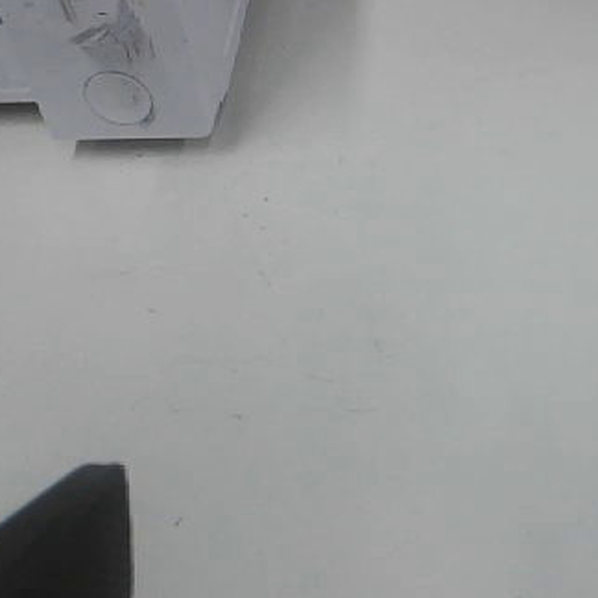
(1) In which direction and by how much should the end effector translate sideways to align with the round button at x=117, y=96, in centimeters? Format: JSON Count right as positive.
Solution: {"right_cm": -15.4}
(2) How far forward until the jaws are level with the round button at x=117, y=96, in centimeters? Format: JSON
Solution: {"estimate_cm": 40.8}
